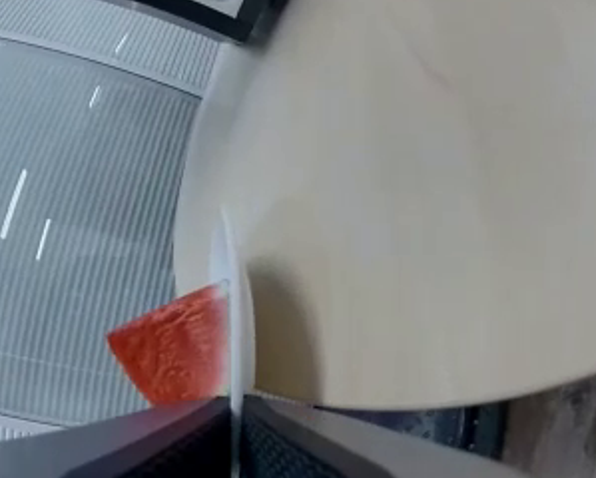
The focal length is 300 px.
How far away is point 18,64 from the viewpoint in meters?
0.626

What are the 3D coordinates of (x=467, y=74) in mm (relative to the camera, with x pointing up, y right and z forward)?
(60, 63, 99)

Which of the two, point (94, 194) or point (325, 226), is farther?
point (94, 194)

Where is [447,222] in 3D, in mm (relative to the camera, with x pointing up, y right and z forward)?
(6, 49, 97)

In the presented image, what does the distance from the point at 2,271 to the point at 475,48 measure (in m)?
0.944

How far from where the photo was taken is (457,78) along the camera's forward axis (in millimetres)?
103

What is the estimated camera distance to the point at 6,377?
49.7cm

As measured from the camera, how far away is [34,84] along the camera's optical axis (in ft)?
2.143

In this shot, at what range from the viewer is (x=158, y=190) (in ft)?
2.715

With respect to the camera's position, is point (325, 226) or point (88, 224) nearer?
point (325, 226)

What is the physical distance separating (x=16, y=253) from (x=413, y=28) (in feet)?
2.982

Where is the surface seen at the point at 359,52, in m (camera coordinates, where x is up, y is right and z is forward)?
(0.107, 0.038, 0.162)

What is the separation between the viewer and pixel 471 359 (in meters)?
0.079

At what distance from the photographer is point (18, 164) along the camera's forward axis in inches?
23.94

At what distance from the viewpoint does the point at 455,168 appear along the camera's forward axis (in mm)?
98

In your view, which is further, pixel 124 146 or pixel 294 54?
pixel 124 146

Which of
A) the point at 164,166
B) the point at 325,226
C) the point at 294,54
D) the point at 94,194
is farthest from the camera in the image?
the point at 164,166

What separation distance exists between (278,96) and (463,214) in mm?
215

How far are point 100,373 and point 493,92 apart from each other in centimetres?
89.6

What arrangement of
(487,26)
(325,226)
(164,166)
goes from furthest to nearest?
(164,166) → (325,226) → (487,26)

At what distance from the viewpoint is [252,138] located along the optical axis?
0.958 ft

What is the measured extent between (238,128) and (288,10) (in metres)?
0.149

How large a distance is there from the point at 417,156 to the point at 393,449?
9.9 cm
